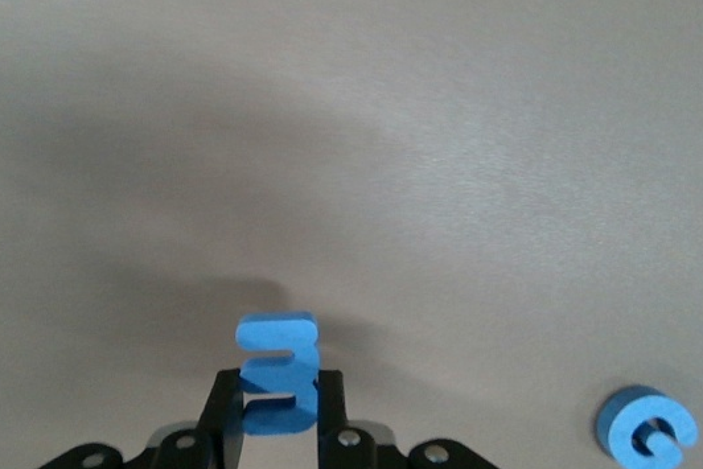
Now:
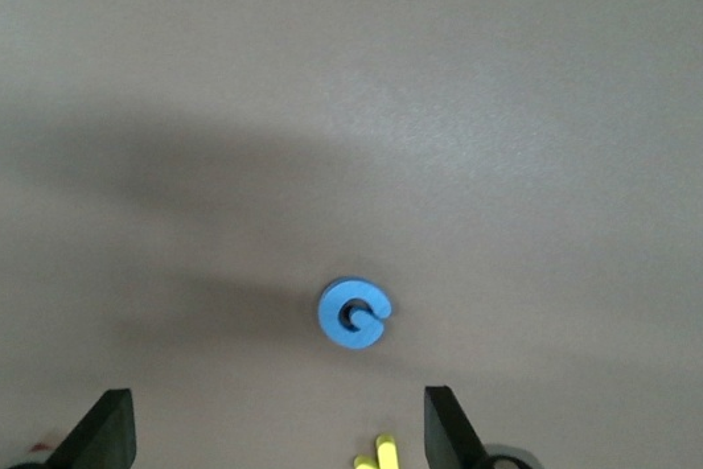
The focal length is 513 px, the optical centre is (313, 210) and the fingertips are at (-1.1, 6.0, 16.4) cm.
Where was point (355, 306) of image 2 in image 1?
[650, 427]
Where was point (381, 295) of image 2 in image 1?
[686, 416]
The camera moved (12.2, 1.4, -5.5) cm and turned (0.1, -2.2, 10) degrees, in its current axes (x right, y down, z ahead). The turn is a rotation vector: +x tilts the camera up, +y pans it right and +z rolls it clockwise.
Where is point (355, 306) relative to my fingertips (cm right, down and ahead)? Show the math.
Same point in image 1: (650, 427)
Lens distortion: small
Corrected for the turn = (650, 427) rotated by (-0.1, 2.2, -10) degrees = (713, 369)
Parallax in x = 713 − 355 = 358 px
Pixels from centre = 713 − 313 = 400 px
Depth = (focal length × move right − pixels from centre × move ahead) ÷ parallax = (513 × 12.2 − 400 × (-5.5)) ÷ 358 = (6258.6 − (-2200)) ÷ 358 = 8458.6 ÷ 358 = 23.6 cm
Right of the camera = (x − centre x) × depth ÷ focal length = (355 − 313) × 23.6 ÷ 513 = 1.9 cm
Down from the camera = (y − centre y) × depth ÷ focal length = (306 − 210) × 23.6 ÷ 513 = 4.4 cm
Offset = (right, down, depth) − fingertips = (1.9, 4.4, 23.6) − (-1.1, 6.0, 16.4) = (3.0, -1.6, 7.2) cm
Would the fingertips close on that exact spot? no
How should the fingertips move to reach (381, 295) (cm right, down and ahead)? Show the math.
Same point in image 1: (686, 416)
Lens distortion: small
Corrected for the turn = (686, 416) rotated by (-0.1, 2.2, -10) degrees = (749, 352)
Parallax in x = 749 − 381 = 368 px
Pixels from centre = 749 − 313 = 436 px
Depth = (focal length × move right − pixels from centre × move ahead) ÷ parallax = (513 × 12.2 − 436 × (-5.5)) ÷ 368 = (6258.6 − (-2398)) ÷ 368 = 8656.6 ÷ 368 = 23.5 cm
Right of the camera = (x − centre x) × depth ÷ focal length = (381 − 313) × 23.5 ÷ 513 = 3.1 cm
Down from the camera = (y − centre y) × depth ÷ focal length = (295 − 210) × 23.5 ÷ 513 = 3.9 cm
Offset = (right, down, depth) − fingertips = (3.1, 3.9, 23.5) − (-1.1, 6.0, 16.4) = (4.2, -2.1, 7.1) cm
Would the fingertips close on that exact spot? no
